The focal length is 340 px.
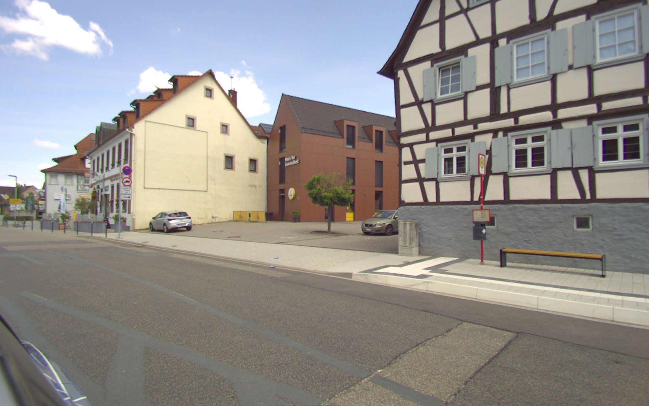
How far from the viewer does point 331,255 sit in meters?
12.7

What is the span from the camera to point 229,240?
65.4 ft

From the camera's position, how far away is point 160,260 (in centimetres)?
1211

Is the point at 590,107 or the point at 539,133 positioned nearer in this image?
the point at 590,107

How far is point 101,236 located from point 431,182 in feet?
77.8

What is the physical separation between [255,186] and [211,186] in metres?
4.61

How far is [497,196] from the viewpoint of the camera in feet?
31.9

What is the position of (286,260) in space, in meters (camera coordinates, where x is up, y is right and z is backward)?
(-2.02, -1.16, -11.97)

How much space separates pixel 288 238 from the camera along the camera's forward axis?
65.6 ft

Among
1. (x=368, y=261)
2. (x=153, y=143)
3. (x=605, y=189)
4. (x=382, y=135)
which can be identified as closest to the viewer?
(x=605, y=189)

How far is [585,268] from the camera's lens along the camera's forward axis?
8.45 meters

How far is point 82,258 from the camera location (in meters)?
12.6

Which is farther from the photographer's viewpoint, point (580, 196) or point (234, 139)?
point (234, 139)

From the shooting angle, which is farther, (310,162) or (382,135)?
(382,135)

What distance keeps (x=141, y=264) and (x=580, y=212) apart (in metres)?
12.7

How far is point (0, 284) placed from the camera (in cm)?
711

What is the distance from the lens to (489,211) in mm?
9857

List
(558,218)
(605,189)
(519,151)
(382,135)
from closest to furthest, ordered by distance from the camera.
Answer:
(605,189) < (558,218) < (519,151) < (382,135)

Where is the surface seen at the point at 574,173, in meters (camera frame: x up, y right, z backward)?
(0.71, 6.51, -8.63)

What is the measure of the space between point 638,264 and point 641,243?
0.47 metres

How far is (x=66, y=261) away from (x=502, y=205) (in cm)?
1393

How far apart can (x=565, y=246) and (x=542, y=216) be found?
908 millimetres

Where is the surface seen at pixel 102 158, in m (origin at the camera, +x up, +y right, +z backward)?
(4.23, -21.74, -33.80)
